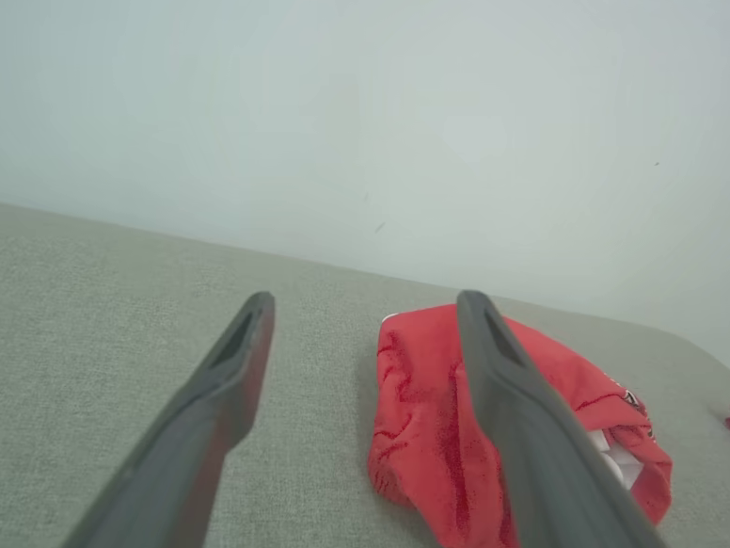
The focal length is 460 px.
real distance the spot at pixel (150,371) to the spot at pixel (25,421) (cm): 6.4
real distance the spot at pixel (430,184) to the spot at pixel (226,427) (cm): 57.3
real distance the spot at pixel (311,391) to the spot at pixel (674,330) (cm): 85.0
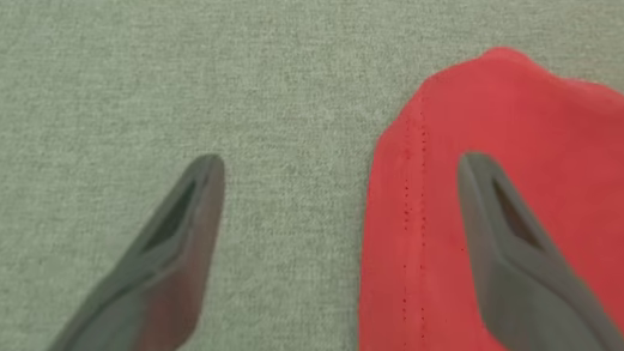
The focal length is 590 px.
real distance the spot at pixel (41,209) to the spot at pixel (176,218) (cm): 10.3
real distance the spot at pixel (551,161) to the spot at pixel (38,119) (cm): 17.0
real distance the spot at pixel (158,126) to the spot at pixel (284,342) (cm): 8.2
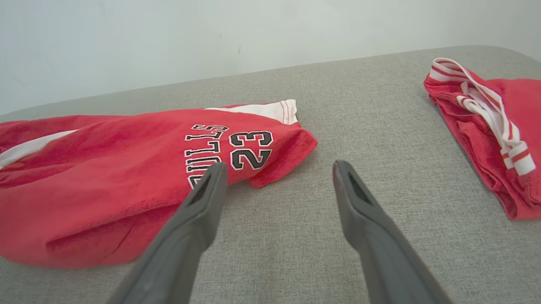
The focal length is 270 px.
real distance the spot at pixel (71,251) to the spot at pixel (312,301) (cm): 17.0
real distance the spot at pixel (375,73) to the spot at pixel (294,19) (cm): 28.5
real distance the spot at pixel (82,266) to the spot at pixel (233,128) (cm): 15.1
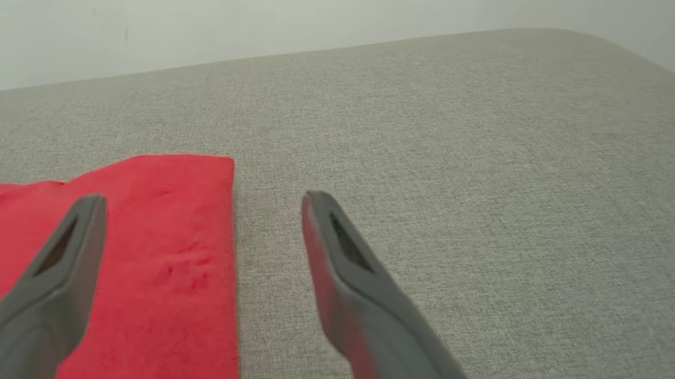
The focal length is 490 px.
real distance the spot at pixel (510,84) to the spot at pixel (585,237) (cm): 17.0
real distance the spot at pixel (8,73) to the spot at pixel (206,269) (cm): 57.4
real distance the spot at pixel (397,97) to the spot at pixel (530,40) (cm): 19.4
